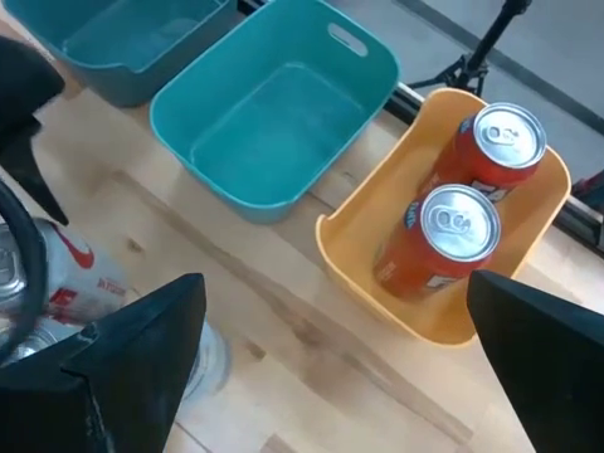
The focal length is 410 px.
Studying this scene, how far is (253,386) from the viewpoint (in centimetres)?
34.3

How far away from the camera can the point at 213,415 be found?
0.334 metres

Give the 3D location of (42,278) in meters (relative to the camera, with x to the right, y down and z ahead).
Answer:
(-0.148, 0.030, 0.235)

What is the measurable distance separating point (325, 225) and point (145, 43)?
0.998ft

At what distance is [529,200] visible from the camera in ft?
1.210

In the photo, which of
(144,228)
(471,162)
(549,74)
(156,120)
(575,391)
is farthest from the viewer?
(549,74)

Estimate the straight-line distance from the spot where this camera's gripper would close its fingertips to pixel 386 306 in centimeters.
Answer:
27.0

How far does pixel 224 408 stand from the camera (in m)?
0.336

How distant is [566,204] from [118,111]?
462 mm

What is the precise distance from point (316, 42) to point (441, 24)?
143.4 cm

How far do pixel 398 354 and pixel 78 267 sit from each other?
261 mm

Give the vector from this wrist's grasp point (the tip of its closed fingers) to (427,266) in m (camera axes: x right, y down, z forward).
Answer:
(0.073, 0.009, 0.168)

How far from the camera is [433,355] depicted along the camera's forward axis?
0.360m

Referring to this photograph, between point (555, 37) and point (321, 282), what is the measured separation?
1.787m

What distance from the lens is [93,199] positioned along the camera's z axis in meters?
0.389

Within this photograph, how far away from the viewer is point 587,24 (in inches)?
64.85

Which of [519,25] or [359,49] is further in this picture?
[519,25]

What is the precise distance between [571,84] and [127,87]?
170.2 centimetres

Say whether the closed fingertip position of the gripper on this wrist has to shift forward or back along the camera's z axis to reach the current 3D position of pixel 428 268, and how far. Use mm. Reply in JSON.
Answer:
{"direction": "forward", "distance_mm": 169}

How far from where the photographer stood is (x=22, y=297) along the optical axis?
9.42 inches

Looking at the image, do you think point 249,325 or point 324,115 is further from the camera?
point 324,115

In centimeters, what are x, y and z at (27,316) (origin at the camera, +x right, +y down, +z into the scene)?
(-15.7, 5.1, 23.4)

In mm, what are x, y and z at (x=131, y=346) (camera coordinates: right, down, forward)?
(-29, 20, 70)

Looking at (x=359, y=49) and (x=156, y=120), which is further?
(x=359, y=49)

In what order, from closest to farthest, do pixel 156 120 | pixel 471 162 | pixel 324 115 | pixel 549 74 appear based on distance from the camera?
pixel 471 162, pixel 156 120, pixel 324 115, pixel 549 74

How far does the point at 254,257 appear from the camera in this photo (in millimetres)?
380

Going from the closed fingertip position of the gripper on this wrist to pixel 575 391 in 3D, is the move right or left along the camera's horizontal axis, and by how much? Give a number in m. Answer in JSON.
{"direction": "right", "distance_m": 0.036}
